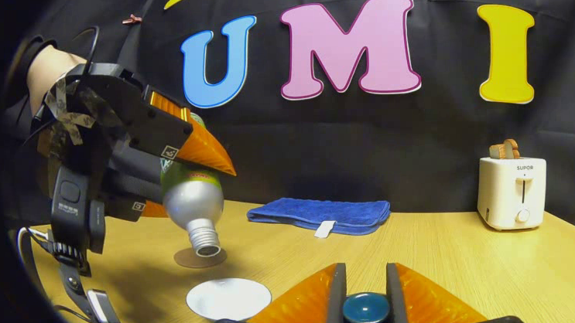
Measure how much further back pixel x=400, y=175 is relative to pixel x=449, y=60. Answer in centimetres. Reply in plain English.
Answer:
by 14.3 centimeters
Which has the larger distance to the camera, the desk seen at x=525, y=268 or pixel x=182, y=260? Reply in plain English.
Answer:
Pixel x=182, y=260 lies farther out.
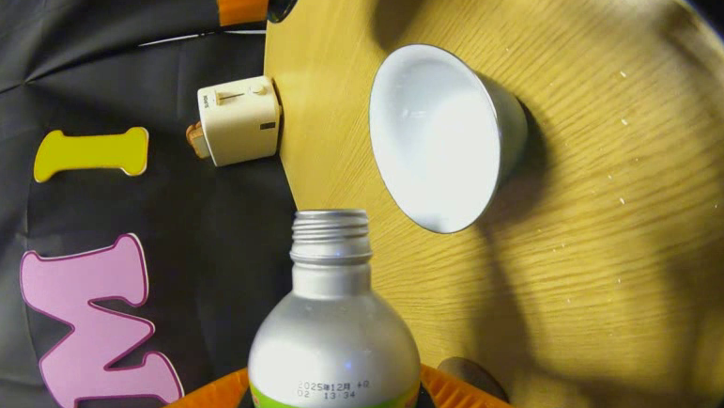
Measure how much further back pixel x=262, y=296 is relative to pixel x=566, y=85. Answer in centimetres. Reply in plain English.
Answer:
by 40.4 centimeters
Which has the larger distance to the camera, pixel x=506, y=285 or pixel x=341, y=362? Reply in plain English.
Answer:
Pixel x=506, y=285 lies farther out.
